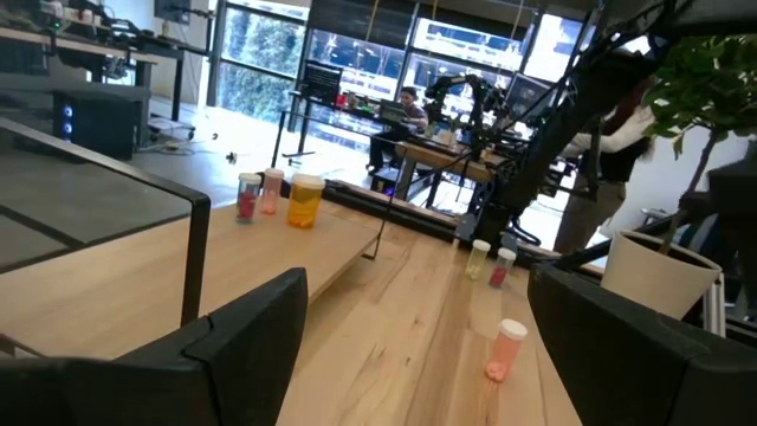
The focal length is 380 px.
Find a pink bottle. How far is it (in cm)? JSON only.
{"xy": [513, 331], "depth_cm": 38.3}
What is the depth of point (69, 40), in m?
2.54
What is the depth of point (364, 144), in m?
3.50
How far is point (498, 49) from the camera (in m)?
3.54
